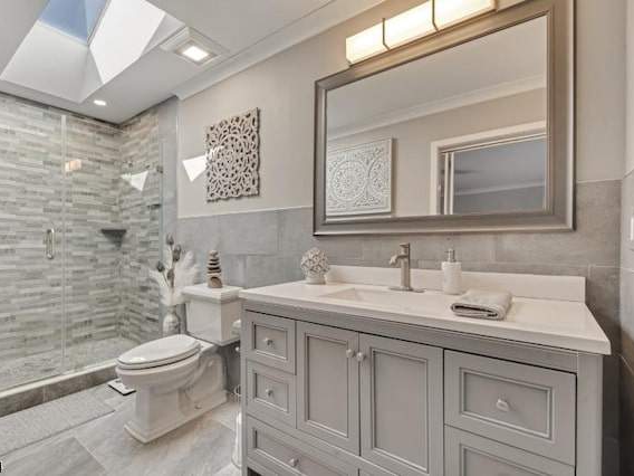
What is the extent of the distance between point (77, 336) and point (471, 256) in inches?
140

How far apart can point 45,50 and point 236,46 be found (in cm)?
174

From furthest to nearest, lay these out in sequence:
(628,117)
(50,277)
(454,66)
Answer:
(50,277) → (454,66) → (628,117)

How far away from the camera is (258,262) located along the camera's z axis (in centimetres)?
213

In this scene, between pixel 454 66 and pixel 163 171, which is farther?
pixel 163 171

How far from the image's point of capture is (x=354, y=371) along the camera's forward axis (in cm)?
109

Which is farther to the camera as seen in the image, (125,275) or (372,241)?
(125,275)

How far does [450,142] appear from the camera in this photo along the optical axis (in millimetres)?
1450

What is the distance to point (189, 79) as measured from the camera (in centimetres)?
248

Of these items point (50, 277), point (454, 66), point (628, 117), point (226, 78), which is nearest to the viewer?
point (628, 117)

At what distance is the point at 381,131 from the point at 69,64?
2823 millimetres

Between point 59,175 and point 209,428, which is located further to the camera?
point 59,175

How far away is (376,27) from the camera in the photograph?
1.60 meters

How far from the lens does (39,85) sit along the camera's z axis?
2.51 m

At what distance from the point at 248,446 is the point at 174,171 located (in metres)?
2.29

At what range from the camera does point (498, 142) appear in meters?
1.35

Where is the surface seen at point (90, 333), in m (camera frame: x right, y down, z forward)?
(-2.33, 0.98, 3.07)

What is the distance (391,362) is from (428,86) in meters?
1.27

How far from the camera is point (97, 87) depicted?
2.56 m

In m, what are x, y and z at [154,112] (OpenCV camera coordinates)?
(-1.60, -1.23, 2.96)

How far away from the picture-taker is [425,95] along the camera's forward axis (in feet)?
5.01

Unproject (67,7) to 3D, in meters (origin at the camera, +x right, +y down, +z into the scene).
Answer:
(-2.04, -1.88, 2.43)

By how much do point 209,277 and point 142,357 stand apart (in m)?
0.65
